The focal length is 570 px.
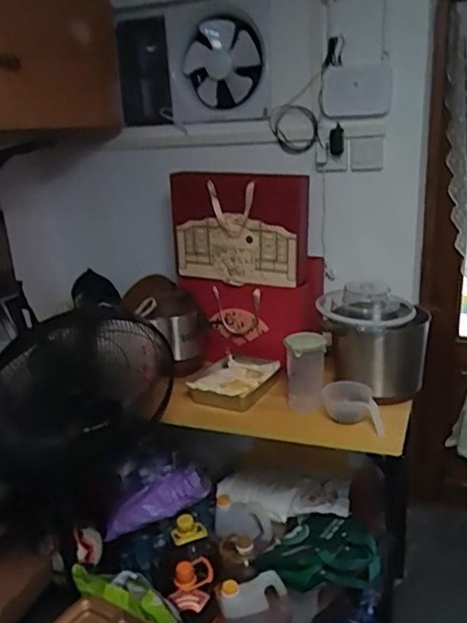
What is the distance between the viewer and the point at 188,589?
148.1 centimetres

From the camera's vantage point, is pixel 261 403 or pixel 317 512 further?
pixel 317 512

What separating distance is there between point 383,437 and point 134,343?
62.9cm

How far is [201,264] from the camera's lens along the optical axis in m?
1.70

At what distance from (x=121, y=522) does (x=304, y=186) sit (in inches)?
44.93

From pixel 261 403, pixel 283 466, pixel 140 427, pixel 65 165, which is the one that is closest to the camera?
pixel 140 427

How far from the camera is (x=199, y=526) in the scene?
164.1 centimetres

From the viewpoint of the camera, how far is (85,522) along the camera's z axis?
177.8 centimetres

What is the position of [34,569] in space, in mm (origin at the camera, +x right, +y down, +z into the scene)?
(-550, 713, 1559)

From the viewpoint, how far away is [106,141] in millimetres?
1695

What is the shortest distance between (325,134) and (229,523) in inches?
48.50

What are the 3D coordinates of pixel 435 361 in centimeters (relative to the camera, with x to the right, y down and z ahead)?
(71.9, 17.8, 200.9)

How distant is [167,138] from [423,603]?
1668 mm

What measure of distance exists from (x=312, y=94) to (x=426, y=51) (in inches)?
13.39

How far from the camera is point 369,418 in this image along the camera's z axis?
1359mm

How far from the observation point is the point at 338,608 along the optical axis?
153.0 cm

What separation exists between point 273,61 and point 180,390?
0.96 metres

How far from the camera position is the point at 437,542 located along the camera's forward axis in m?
2.08

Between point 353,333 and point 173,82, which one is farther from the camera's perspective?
point 173,82

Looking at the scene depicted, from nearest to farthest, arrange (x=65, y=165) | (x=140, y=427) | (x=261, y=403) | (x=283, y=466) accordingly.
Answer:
(x=140, y=427) → (x=261, y=403) → (x=65, y=165) → (x=283, y=466)

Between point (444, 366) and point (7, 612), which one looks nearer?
point (7, 612)

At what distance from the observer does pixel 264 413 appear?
1.48 metres

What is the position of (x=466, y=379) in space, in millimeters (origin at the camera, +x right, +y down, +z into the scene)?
(839, 244, 2025)
